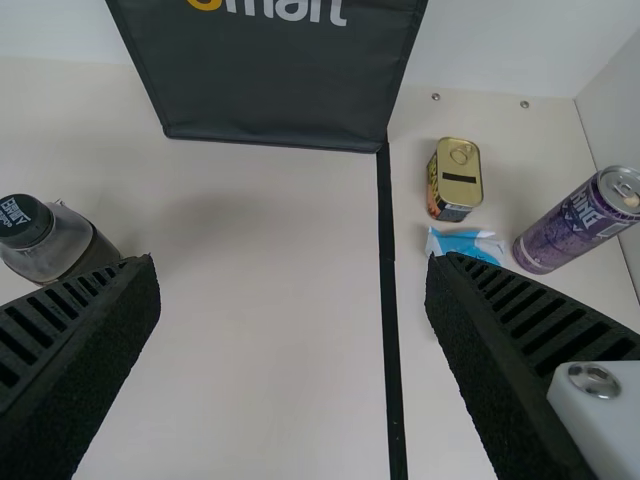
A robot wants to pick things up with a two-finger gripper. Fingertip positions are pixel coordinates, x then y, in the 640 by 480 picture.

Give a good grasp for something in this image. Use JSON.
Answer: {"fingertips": [[417, 198], [484, 199]]}

